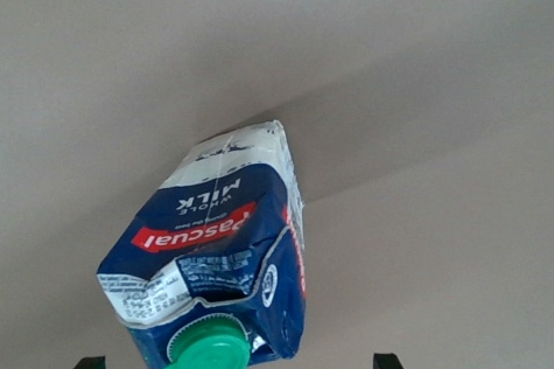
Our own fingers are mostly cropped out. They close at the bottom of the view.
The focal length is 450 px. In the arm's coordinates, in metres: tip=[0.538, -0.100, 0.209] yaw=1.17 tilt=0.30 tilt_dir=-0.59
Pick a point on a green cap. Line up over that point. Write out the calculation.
Green cap: pixel (211, 350)
Going straight down, the gripper lands at: (245, 324)
Error right in the picture ≈ -0.013 m
Error up in the picture ≈ -0.008 m
Picture right, in the arm's axes = (cos(yaw), sin(yaw)) = (cos(1.17), sin(1.17)) = (0.390, 0.921)
Picture up, in the arm's axes = (-sin(yaw), cos(yaw)) = (-0.921, 0.390)
Move = error right · picture right + error up · picture up = -0.013 · (0.390, 0.921) + (-0.008) · (-0.921, 0.390) = (0.002, -0.015) m
Target = tip + move = (0.538, -0.100) + (0.002, -0.015) = (0.540, -0.115) m
Length of the move = √(0.002² + (-0.015)²) = 0.015 m
Already lined up (within 0.02 m)? 0.015 < 0.02, so yes
